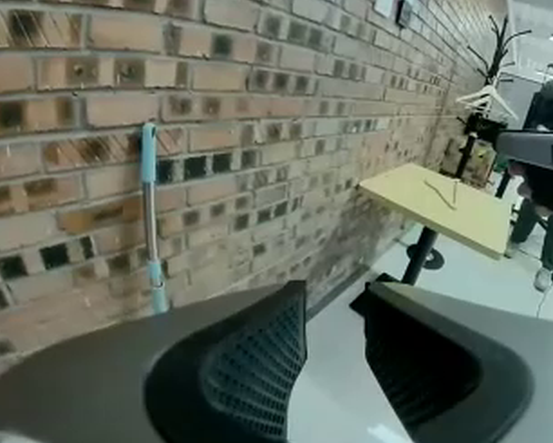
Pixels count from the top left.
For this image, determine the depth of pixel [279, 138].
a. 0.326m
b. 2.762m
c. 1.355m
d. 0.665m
d
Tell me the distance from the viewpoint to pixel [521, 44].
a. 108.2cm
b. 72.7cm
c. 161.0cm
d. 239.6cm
d
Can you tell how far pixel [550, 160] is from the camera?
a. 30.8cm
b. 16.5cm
b
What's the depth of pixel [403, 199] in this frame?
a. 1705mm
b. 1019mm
b
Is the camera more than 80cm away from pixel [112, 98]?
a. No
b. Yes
a
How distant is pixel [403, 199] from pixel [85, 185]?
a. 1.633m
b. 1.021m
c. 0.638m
b
